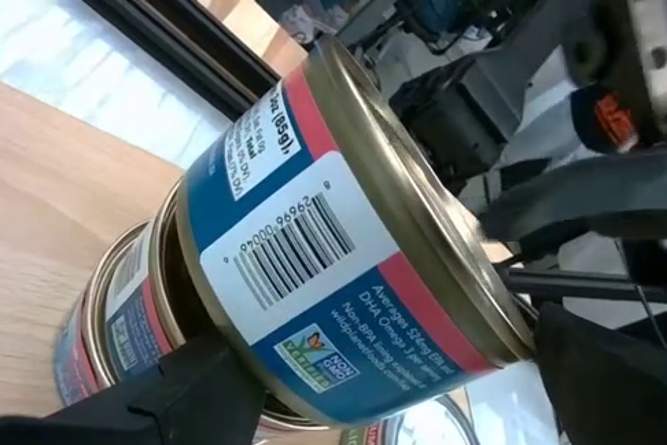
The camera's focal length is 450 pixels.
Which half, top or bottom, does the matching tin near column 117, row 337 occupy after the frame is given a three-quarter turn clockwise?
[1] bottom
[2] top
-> 1
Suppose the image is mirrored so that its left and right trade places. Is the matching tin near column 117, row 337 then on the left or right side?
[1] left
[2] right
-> 2
